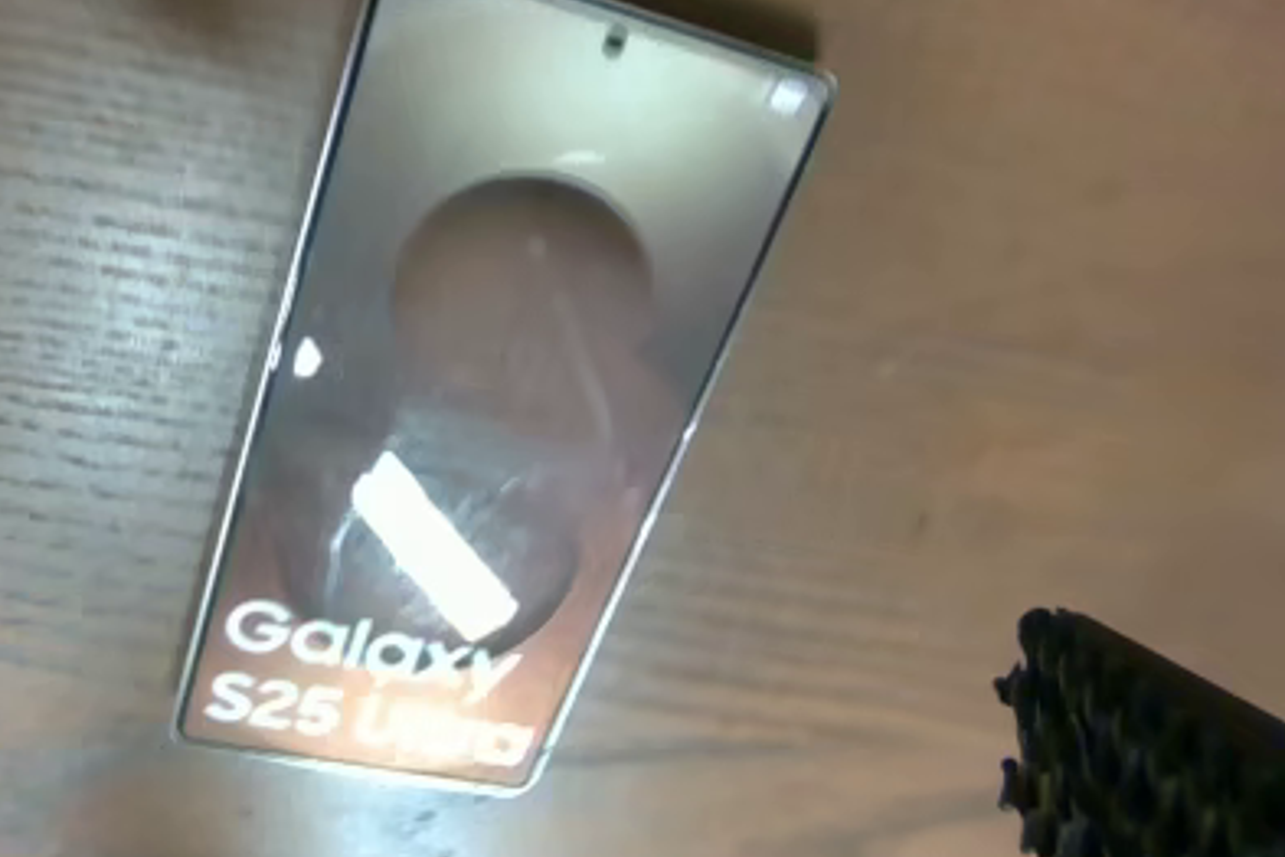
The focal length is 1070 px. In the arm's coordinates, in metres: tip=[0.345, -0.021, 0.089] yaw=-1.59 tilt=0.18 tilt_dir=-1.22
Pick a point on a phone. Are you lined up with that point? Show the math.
Phone: pixel (570, 142)
Going straight down, the gripper lands at: (410, 273)
Offset right in the image ≈ 0.027 m
Offset up in the image ≈ 0.024 m
Image right, in the arm's axes = (cos(yaw), sin(yaw)) = (cos(-1.59), sin(-1.59)) = (-0.019, -1.000)
Image up, in the arm's axes = (-sin(yaw), cos(yaw)) = (1.000, -0.019)
Move = offset right * image right + offset up * image up = 0.027 * (-0.019, -1.000) + 0.024 * (1.000, -0.019) = (0.023, -0.027) m
New position = tip + move = (0.345, -0.021) + (0.023, -0.027) = (0.368, -0.048) m
Length of the move = sqrt(0.023^2 + (-0.027)^2) = 0.035 m
Lined up (within 0.02 m)? 0.035 >= 0.02, so no
